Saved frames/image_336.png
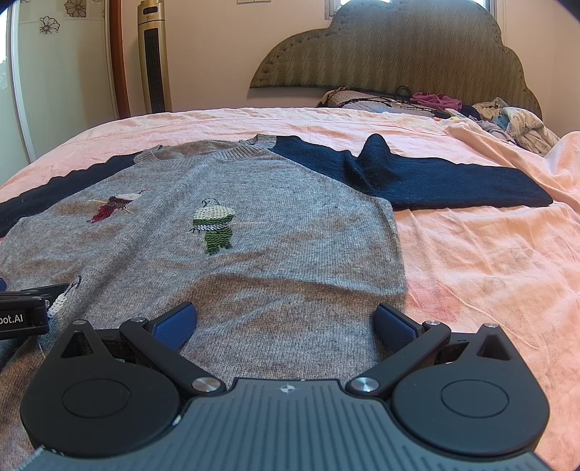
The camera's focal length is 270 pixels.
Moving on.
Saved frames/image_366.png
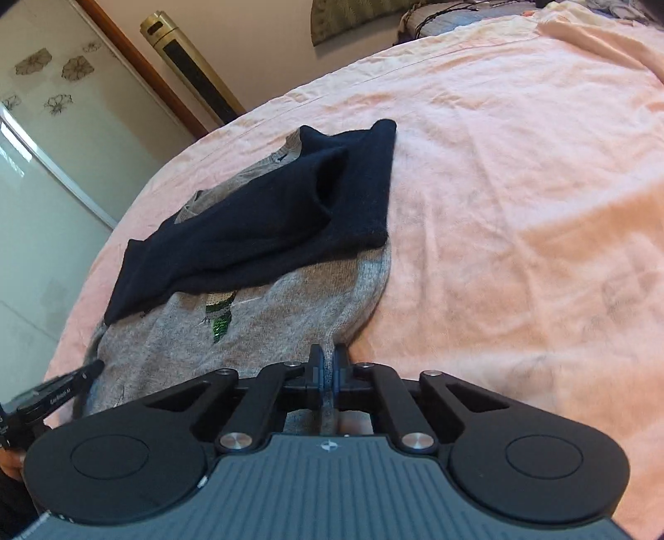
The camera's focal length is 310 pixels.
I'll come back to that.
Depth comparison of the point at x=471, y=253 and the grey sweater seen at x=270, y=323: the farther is the grey sweater seen at x=270, y=323.
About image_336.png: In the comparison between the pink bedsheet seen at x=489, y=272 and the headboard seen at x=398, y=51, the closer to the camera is the pink bedsheet.
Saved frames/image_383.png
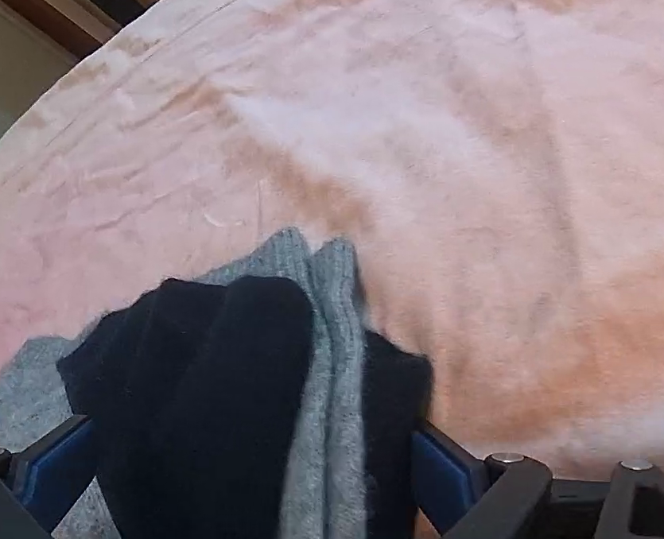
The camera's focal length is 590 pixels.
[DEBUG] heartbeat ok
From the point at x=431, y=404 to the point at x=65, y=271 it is 0.28 m.
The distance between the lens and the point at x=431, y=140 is 0.19 m.
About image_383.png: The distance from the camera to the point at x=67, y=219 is 0.39 m.
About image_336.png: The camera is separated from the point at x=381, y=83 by 1.14 m.
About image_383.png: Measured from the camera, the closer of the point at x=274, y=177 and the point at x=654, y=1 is the point at x=654, y=1.
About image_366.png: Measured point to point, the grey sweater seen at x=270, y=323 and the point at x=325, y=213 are 0.08 m apart.
